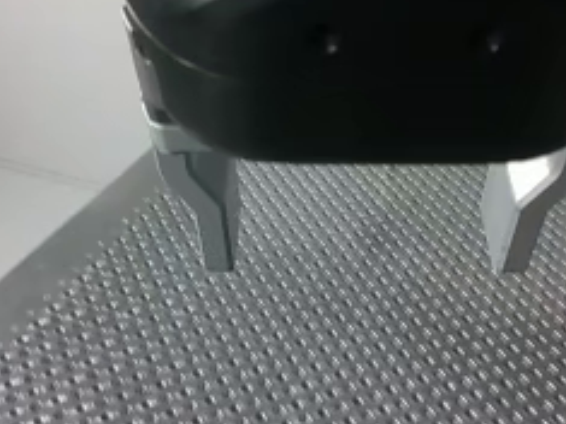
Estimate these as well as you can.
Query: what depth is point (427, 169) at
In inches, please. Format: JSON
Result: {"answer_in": 31.7}
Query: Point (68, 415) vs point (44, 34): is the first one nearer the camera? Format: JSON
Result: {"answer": true}
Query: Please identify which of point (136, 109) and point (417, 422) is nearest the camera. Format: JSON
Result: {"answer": "point (417, 422)"}
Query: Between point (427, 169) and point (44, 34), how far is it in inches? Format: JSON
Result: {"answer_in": 48.3}
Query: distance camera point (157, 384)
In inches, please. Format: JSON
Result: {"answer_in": 21.4}
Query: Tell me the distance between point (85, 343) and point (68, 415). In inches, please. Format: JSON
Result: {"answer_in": 2.8}
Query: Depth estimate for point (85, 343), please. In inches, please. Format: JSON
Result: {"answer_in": 22.6}
